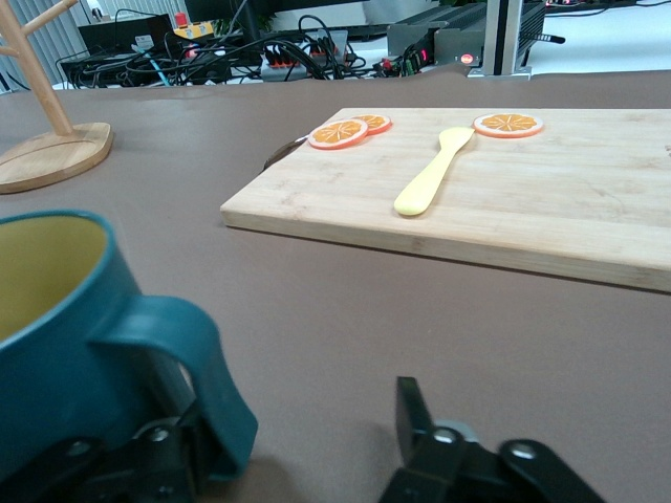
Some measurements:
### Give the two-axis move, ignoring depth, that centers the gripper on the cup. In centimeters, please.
Just 5.3 cm to the left and 4.1 cm up.

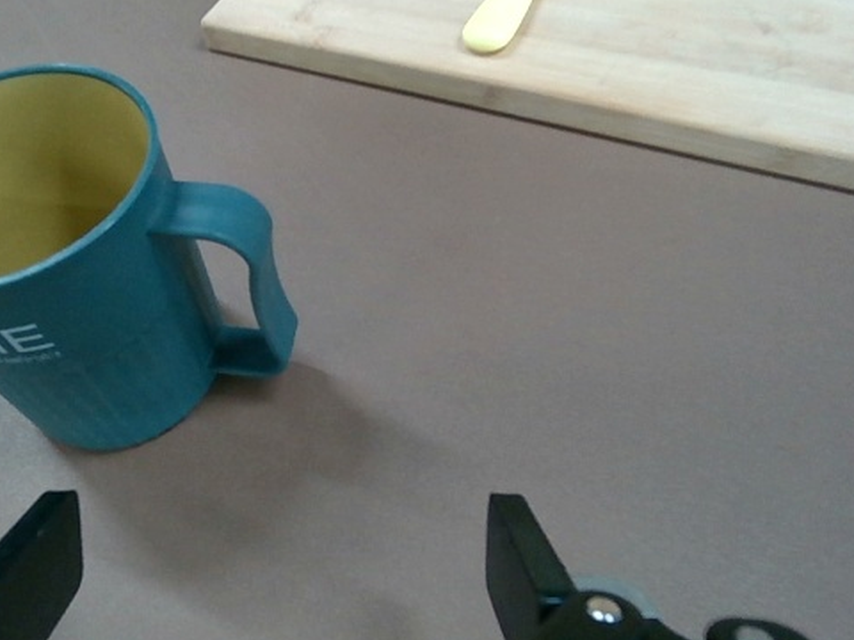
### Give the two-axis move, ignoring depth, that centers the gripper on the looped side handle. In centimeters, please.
Just 1.6 cm to the left and 7.6 cm up.

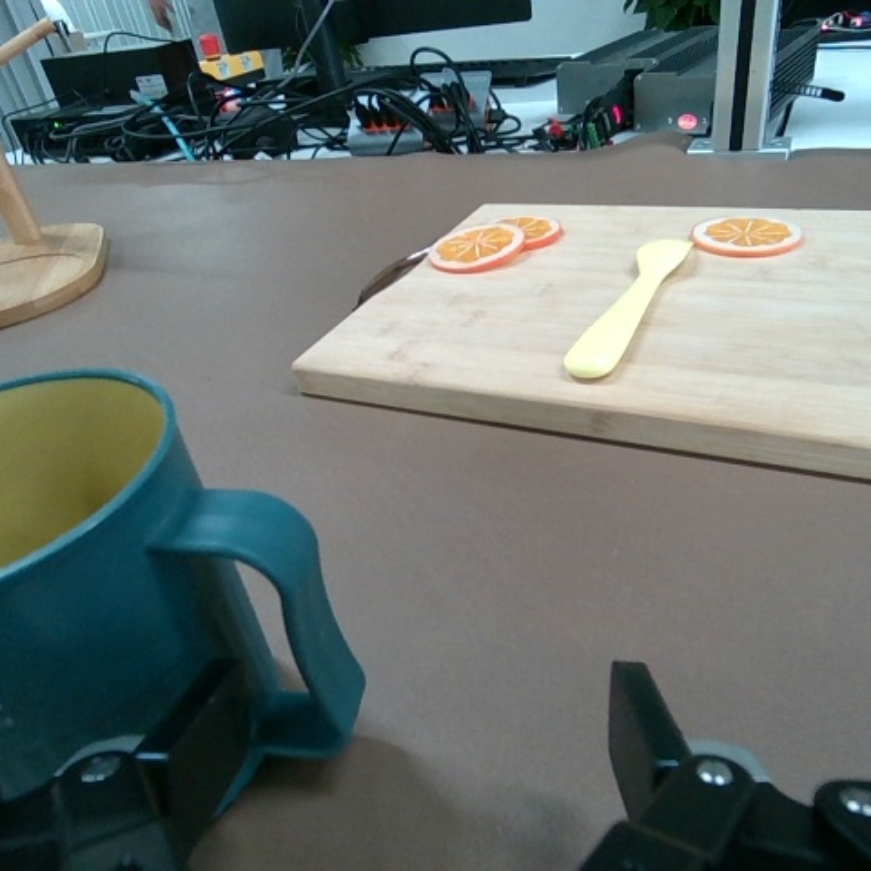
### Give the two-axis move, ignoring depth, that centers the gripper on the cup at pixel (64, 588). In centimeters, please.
Just 6.2 cm to the left and 4.0 cm up.

